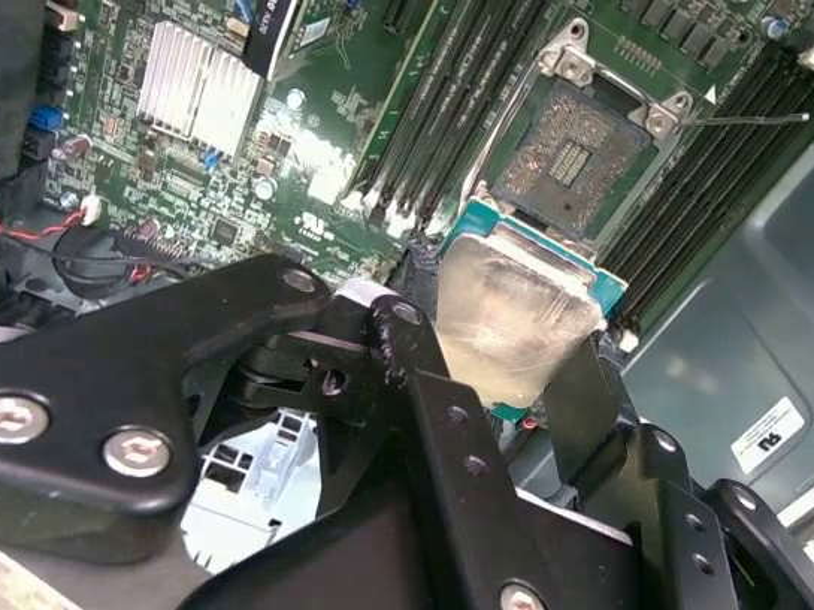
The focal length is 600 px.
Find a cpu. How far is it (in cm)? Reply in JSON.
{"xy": [513, 314], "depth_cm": 14.4}
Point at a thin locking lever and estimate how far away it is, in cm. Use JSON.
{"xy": [780, 118], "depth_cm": 25.9}
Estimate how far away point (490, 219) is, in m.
0.14
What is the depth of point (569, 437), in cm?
13.8
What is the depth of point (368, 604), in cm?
6.2
